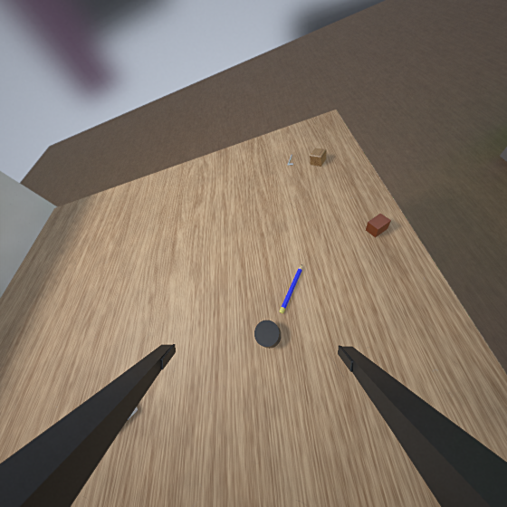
**Question:** Quick one: in the hand's frame, is the spot at (x=273, y=443) up or down from the tool line, and how far?
**Answer:** down: 21.0 centimetres

**Question:** Quick one: in the hand's frame, is the block at (x=377, y=224) up or down from the tool line, and how far?
**Answer:** up: 9.0 centimetres

**Question:** Quick one: in the hand's frame, is the spot at (x=321, y=412) up or down from the tool line, and how far?
**Answer:** down: 17.0 centimetres

**Question:** Quick one: in the hand's frame, is the spot at (x=417, y=490) up or down from the tool line, and how far?
**Answer:** down: 20.8 centimetres

**Question:** How far would the fingers have to move in a straight line to touch the cap?
**Answer:** 22.7 centimetres

**Question:** Is the pencil on the gripper's line, within 3 centimetres?
**Answer:** no

**Question:** Which direction, left or right, aligns the end effector with the spot at (x=273, y=443)?
**Answer:** right

**Question:** how much do we shift the wrist sideways to center the fingers on the block at (x=377, y=224)
**Answer:** right: 21.4 centimetres

